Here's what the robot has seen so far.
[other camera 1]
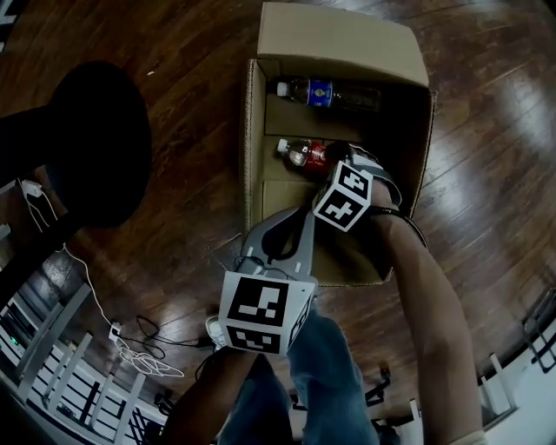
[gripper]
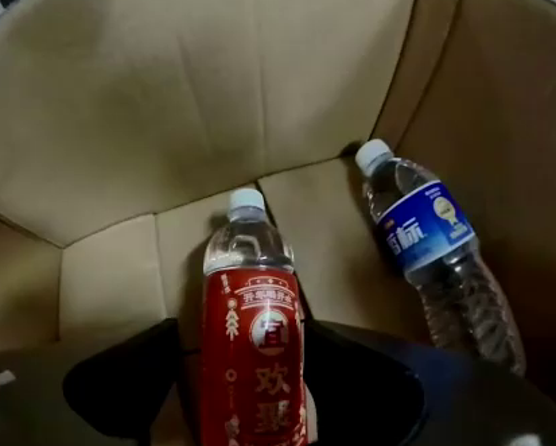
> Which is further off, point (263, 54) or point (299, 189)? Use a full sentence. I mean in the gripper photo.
Of point (263, 54) and point (299, 189), the more remote from the camera is point (299, 189).
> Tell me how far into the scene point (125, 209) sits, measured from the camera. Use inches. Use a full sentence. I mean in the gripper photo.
The picture puts point (125, 209) at a depth of 6.5 inches.
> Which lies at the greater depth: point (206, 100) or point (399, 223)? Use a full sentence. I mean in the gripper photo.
Checking point (206, 100) against point (399, 223), the farther from the camera turns out to be point (399, 223).
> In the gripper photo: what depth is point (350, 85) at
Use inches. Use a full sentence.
Point (350, 85) appears at a camera distance of 5.9 inches.
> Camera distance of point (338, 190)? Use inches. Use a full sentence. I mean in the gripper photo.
From the lens, point (338, 190) is about 8.1 inches away.
